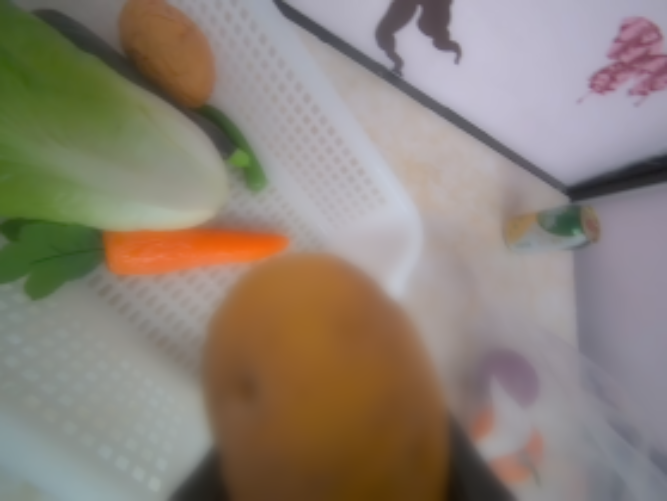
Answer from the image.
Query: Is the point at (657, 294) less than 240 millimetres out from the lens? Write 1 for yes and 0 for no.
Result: 0
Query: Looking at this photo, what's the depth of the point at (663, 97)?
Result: Approx. 428 millimetres.
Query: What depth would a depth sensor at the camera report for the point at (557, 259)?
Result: Approx. 570 millimetres.
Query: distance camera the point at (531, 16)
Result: Approx. 343 millimetres.
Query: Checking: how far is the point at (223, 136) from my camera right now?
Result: Approx. 252 millimetres.
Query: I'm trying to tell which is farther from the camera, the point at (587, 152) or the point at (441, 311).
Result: The point at (587, 152).
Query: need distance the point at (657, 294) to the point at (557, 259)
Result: Approx. 179 millimetres.
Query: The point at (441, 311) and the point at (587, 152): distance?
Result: Approx. 494 millimetres.
